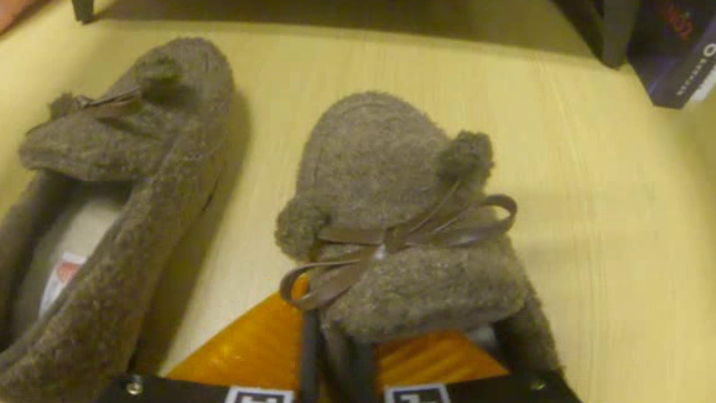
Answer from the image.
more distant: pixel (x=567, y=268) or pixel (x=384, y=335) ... Pixel (x=567, y=268)
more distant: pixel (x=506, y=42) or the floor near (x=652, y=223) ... Pixel (x=506, y=42)
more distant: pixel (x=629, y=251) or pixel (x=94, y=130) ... Pixel (x=629, y=251)
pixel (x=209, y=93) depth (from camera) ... 15.9cm
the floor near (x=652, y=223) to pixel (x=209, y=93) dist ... 24.9cm
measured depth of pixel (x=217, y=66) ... 16.7cm
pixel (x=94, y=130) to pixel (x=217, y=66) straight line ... 6.9cm
